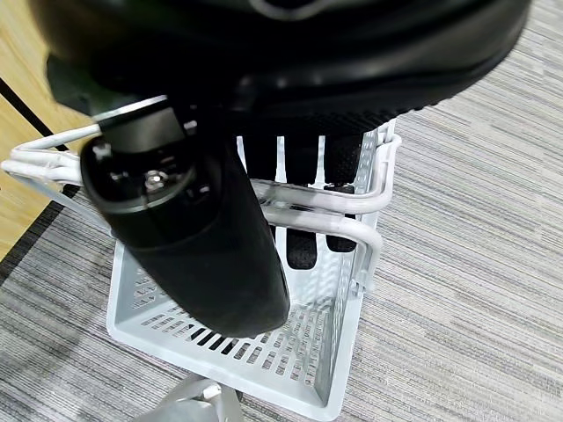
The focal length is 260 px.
The distance from the camera to point <48, 101> is 47 centimetres.
Depth-wise, of point <422, 284> and point <546, 156>, the nearer is point <422, 284>.
Seen from the camera, point <178, 315> lies at a depth of 32 centimetres.
Point <20, 304> appears at a camera distance of 54 centimetres.
From the camera's viewpoint, the farther of point <179, 292> and point <96, 303> is point <96, 303>.
Measured in 3D, the distance from point <178, 315> to point <546, 156> is 115 centimetres.
The real-world distance between point <20, 304> and point <96, 303> is approximately 15 centimetres.
